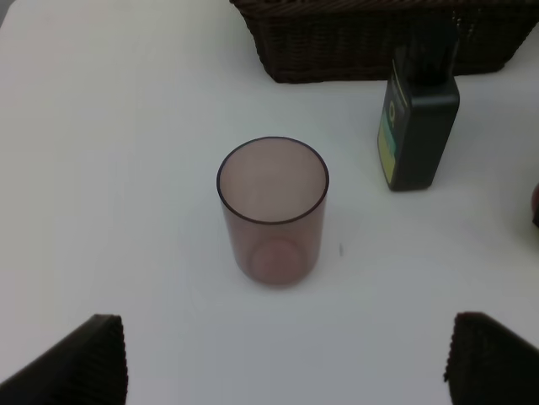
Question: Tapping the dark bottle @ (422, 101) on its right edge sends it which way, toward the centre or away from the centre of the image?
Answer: toward the centre

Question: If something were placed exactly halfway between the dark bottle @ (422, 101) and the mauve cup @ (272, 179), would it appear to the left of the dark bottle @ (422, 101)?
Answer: yes

